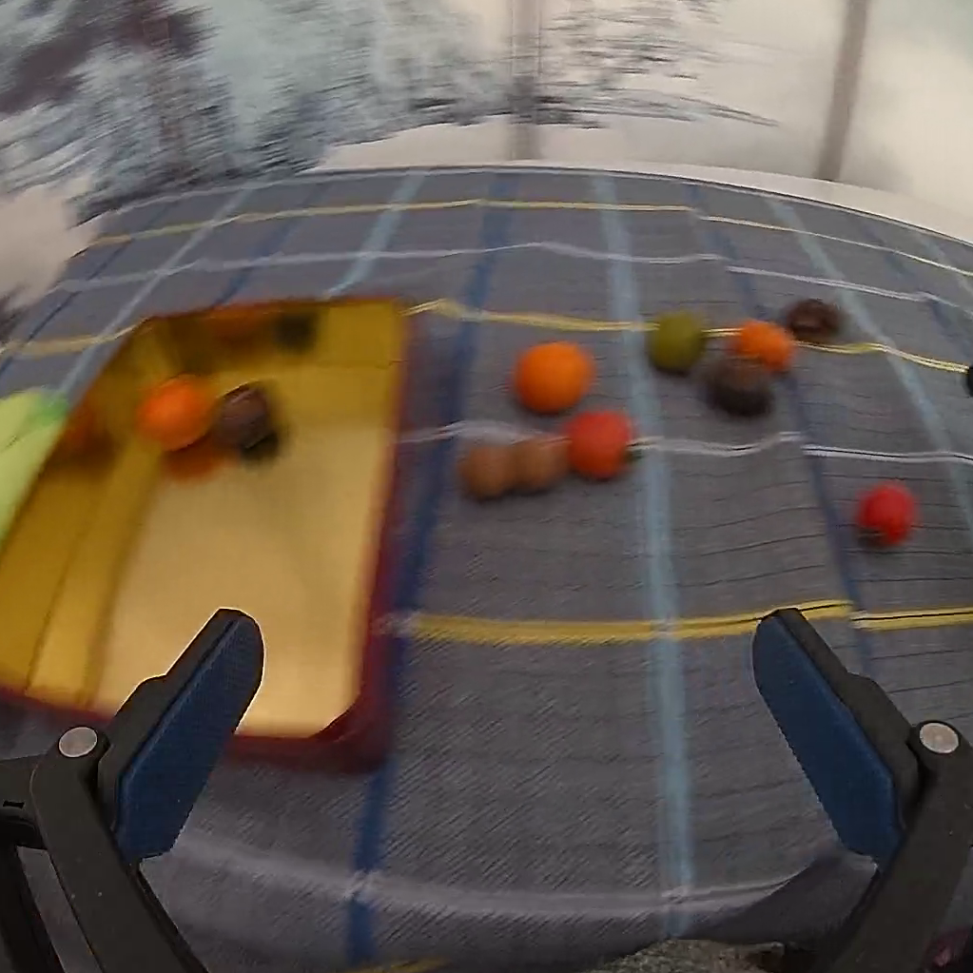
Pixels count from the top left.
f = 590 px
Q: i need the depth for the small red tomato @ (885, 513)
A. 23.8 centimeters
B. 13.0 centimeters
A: A
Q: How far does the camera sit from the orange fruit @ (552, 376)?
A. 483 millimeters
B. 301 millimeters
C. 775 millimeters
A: B
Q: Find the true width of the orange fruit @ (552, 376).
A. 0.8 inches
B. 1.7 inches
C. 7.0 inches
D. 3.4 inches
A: B
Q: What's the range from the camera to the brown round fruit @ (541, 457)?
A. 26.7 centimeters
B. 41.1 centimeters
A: A
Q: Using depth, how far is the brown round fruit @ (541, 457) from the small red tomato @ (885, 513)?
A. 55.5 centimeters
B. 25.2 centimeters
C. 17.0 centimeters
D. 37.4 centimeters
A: C
